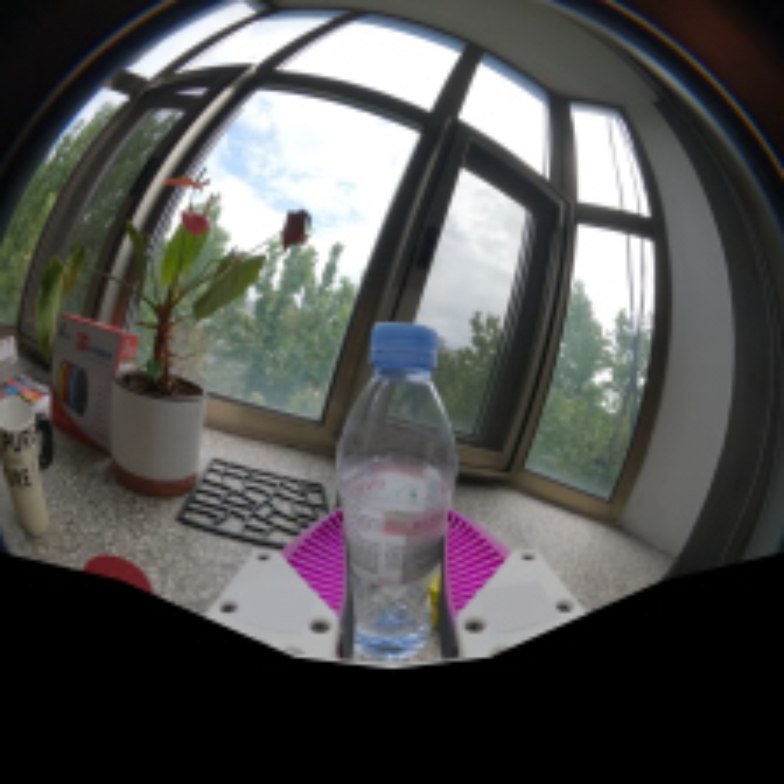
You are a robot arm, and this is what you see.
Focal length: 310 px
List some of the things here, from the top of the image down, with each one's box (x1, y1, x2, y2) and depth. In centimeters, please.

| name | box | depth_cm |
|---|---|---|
| potted plant | [35, 175, 312, 497] | 30.6 |
| red round object | [182, 210, 210, 234] | 31.0 |
| black trivet | [178, 458, 329, 550] | 40.8 |

